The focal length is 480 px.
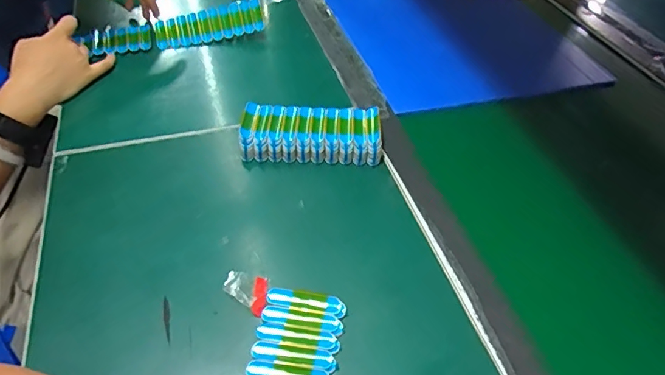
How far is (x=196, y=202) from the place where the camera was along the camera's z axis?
1.591ft

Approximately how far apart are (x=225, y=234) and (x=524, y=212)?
52.2 cm

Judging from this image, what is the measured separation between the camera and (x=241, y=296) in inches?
15.91

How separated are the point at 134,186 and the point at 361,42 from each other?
1.289 ft

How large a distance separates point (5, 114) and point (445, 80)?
53.8 centimetres

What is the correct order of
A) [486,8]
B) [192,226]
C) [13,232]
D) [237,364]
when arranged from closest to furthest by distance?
[237,364] < [192,226] < [13,232] < [486,8]

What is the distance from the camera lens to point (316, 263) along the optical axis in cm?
43.6

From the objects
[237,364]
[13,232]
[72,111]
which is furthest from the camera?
[13,232]

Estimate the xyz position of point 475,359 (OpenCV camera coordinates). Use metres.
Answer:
(0.113, 0.135, 0.379)

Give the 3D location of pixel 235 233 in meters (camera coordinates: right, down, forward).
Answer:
(-0.092, 0.044, 0.460)

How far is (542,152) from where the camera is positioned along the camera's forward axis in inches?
28.86

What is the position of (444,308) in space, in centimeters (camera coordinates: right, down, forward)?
(9.5, 10.3, 41.0)

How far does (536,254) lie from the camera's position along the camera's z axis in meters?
0.799

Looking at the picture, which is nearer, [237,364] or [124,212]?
[237,364]

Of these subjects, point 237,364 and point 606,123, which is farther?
point 606,123

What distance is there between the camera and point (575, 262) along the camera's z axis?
30.75 inches

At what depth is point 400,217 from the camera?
480 mm

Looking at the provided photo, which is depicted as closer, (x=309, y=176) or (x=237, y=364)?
(x=237, y=364)

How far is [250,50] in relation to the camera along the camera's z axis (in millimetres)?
748

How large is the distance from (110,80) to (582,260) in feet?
2.467

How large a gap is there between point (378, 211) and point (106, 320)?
0.861 ft

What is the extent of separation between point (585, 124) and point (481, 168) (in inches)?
6.21

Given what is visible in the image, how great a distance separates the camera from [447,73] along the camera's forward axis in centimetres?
67.8
